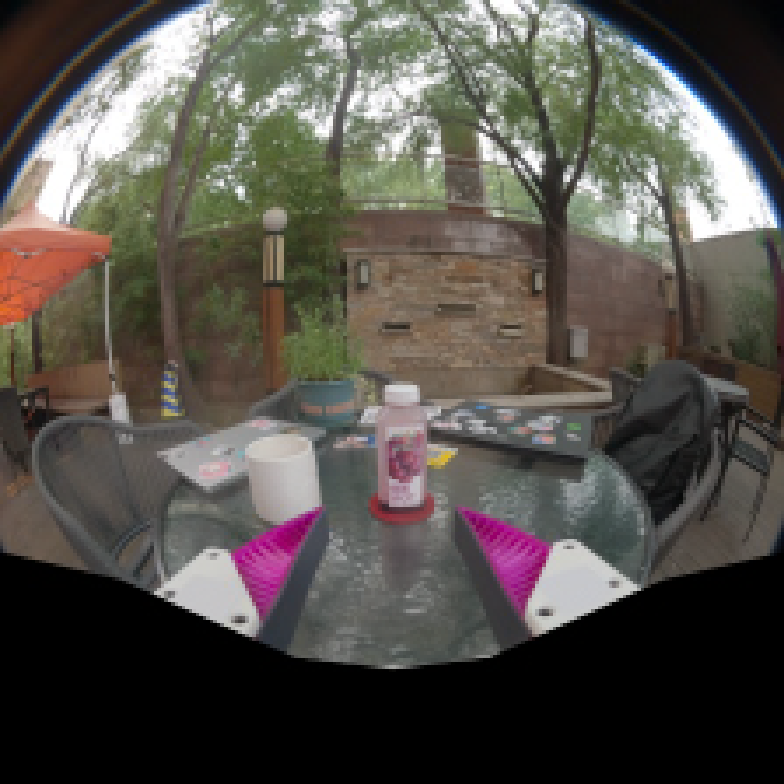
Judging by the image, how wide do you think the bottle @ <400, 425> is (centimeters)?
About 5.5 cm

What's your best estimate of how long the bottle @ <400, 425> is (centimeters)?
About 15.7 cm

